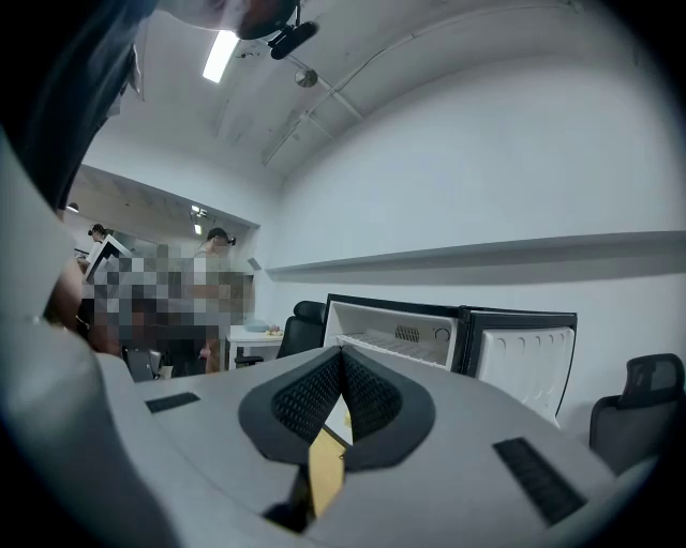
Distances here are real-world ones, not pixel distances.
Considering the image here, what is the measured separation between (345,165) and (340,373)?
1.663 metres

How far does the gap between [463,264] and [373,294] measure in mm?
556

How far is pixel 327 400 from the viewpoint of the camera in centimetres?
8.1

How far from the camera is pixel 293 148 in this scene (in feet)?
6.378

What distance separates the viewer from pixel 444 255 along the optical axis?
29.42 inches

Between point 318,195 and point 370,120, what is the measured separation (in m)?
0.970

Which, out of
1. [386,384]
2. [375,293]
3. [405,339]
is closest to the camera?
[386,384]

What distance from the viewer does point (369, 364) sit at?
0.078 meters

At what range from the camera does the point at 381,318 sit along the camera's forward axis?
615 mm

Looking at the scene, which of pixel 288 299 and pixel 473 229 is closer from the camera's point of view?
pixel 473 229

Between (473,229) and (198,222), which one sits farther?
(198,222)

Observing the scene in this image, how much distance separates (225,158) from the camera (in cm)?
183.0

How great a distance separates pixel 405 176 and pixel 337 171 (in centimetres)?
81.0

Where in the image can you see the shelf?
(386,346)

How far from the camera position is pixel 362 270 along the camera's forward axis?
1.142m

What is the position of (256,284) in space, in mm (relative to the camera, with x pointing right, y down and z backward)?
(-1238, 205, -2156)

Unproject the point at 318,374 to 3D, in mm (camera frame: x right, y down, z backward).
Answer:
(-13, 55, -77)

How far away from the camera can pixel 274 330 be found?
154.7 cm
